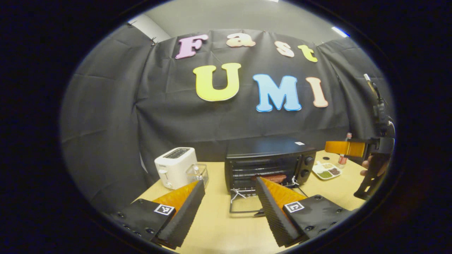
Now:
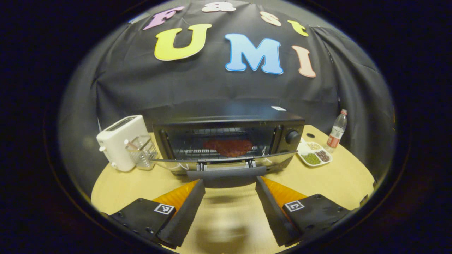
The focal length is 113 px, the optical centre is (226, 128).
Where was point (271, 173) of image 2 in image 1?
[295, 187]
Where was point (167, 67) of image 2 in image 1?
[209, 106]
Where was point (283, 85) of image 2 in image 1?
[301, 119]
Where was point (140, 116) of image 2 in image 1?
[193, 149]
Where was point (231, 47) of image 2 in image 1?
[259, 88]
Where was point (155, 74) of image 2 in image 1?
[199, 112]
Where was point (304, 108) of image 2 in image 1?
[320, 135]
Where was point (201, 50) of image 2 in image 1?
[236, 93]
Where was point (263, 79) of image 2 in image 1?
[286, 116]
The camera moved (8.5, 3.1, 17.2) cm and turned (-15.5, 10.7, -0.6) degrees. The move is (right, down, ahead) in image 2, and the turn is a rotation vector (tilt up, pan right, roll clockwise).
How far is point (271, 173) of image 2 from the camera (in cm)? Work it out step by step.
Same point in image 1: (295, 187)
Lens distortion: too large to triangulate
Depth by eye: about 30.5 cm
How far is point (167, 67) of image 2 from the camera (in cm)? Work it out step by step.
Same point in image 1: (209, 106)
Lens distortion: too large to triangulate
Depth by eye: about 49.7 cm
